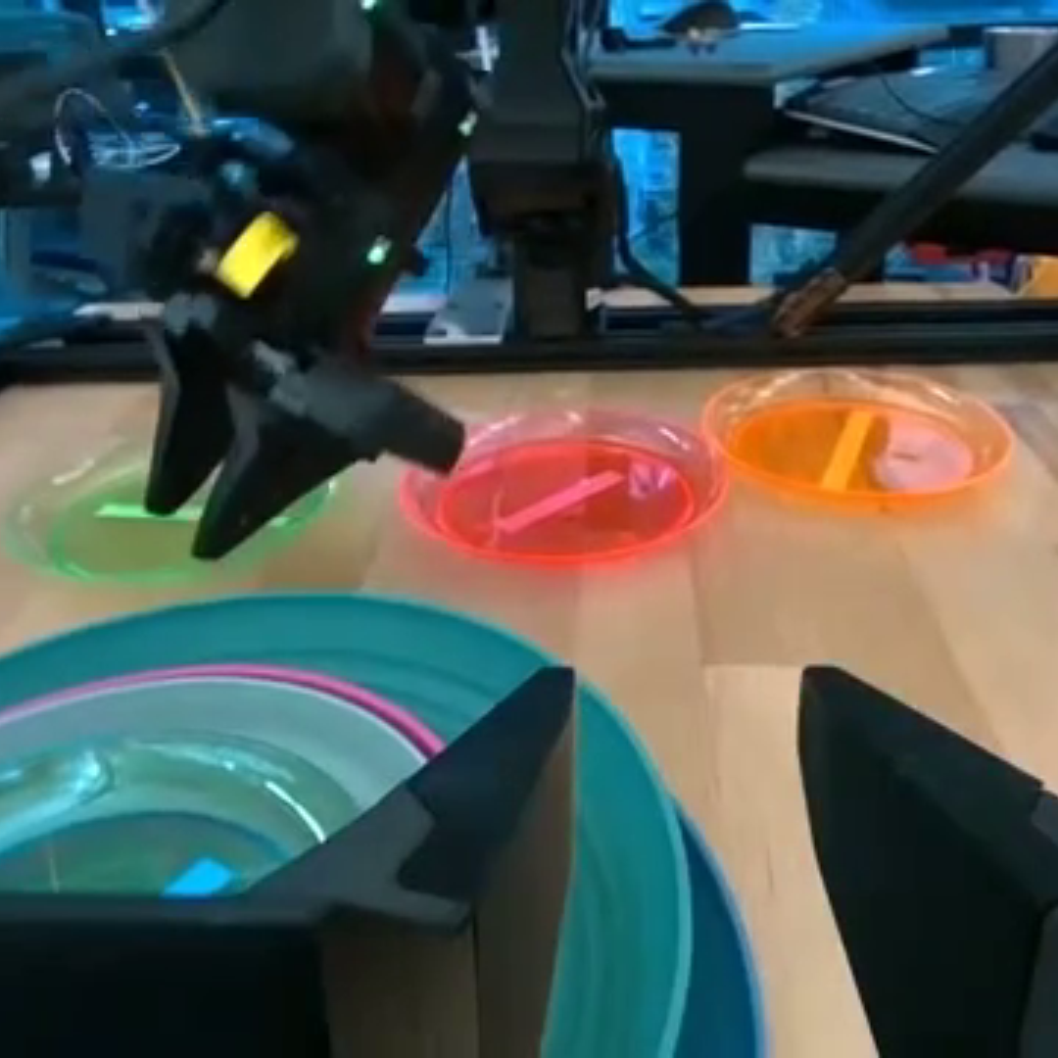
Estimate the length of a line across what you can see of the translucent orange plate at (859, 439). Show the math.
Physical span ≈ 15.9 cm
Opposite edges: (705, 429), (1010, 451)
Span in the image = √((1010 - 705)² + (451 - 429)²) = 306 px
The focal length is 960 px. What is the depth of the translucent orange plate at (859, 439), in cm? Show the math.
Depth = focal length × physical span / span in the image = 960 × 15.9 / 306 = 49.9 cm
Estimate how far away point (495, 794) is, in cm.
7.3
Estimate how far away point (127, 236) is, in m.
0.332
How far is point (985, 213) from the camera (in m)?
0.850
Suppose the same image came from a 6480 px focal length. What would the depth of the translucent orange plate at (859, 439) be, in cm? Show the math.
Depth = focal length × physical span / span in the image = 6480 × 15.9 / 306 = 336.7 cm
